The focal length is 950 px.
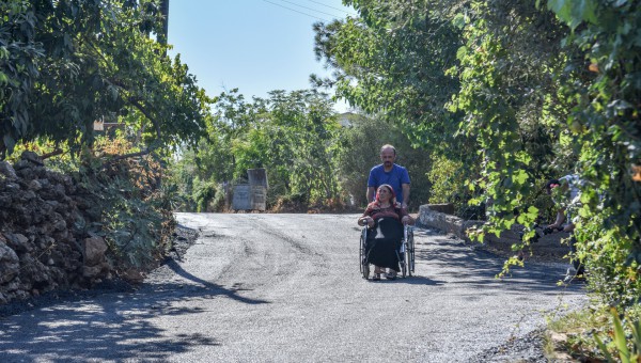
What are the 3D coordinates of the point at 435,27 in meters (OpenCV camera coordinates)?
(2.30, -3.09, 19.00)

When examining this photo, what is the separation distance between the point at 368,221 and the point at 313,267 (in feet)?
6.97

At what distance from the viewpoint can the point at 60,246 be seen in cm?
1334

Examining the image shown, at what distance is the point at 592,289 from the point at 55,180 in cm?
844

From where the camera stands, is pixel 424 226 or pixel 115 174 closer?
pixel 115 174

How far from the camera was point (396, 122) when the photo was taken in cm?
2202

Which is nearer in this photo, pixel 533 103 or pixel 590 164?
pixel 590 164

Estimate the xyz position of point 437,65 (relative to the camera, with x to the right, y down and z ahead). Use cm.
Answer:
(236, -234, 1917)

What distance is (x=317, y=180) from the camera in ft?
120

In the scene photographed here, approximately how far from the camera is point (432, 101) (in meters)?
19.0

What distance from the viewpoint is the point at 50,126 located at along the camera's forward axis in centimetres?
1432

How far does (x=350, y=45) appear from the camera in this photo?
21609mm

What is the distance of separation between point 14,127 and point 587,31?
9.87 meters

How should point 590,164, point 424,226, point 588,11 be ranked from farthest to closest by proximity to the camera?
point 424,226, point 590,164, point 588,11

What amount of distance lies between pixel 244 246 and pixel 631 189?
1436cm

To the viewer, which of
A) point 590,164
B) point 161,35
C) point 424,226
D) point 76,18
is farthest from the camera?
point 424,226

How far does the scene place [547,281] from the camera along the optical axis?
14070mm

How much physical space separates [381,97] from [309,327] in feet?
37.5

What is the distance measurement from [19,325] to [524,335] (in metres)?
5.12

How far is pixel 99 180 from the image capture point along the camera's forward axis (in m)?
15.4

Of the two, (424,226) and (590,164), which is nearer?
(590,164)

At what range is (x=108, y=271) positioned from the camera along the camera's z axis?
45.8 feet

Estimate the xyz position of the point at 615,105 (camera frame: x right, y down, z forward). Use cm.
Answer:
(154, -40, 497)
